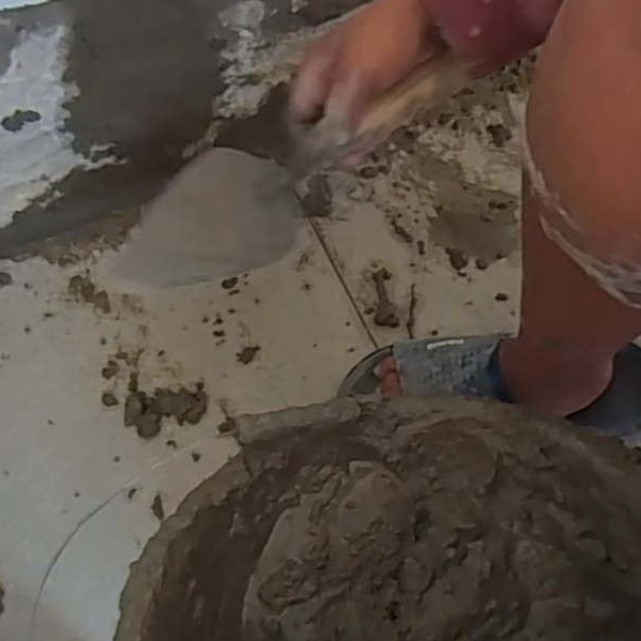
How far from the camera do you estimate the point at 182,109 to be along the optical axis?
556 millimetres

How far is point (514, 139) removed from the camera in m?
0.677

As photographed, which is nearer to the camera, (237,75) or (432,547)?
(432,547)

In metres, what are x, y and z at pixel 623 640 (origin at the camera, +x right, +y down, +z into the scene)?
(0.165, 0.176, 0.377)

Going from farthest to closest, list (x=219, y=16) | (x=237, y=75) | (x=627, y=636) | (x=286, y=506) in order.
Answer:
1. (x=237, y=75)
2. (x=219, y=16)
3. (x=286, y=506)
4. (x=627, y=636)

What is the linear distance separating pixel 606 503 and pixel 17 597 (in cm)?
43.1

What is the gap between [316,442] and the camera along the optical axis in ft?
1.399

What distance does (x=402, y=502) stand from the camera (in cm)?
43.2

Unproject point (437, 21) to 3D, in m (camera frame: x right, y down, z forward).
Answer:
(0.068, -0.176, 0.393)

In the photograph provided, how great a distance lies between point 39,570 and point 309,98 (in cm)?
41.1

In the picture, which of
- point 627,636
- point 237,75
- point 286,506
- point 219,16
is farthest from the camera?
point 237,75

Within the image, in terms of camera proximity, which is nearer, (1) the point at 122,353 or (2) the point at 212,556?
(2) the point at 212,556

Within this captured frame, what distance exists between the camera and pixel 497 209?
0.648 meters

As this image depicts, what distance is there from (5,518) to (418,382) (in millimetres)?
353

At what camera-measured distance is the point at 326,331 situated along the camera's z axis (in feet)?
1.968

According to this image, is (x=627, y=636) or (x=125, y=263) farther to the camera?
(x=125, y=263)

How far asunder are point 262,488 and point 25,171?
0.329 m

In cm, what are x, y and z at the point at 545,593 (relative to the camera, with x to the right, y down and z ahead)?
(13.0, 15.9, 39.5)

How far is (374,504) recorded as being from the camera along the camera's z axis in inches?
17.00

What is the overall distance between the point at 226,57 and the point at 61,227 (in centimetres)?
22.6

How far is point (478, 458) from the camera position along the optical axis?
41.7 centimetres

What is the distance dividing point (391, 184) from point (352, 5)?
17.7 cm

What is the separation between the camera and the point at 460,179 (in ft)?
2.162
